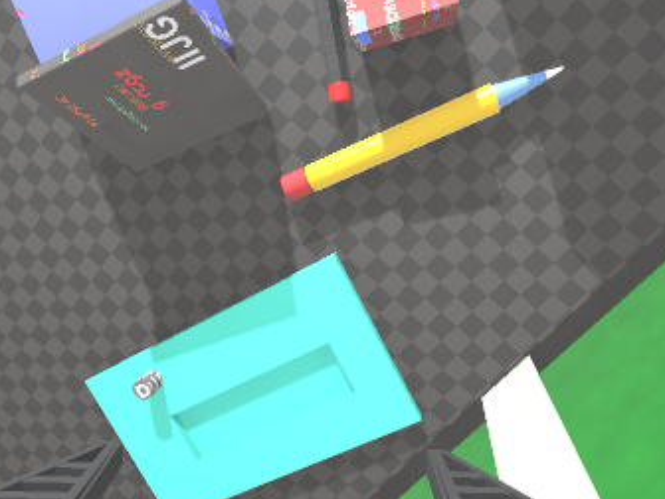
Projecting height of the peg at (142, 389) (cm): 1.4
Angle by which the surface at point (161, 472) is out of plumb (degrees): 90
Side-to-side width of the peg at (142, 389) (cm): 1.2
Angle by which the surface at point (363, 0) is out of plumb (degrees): 50
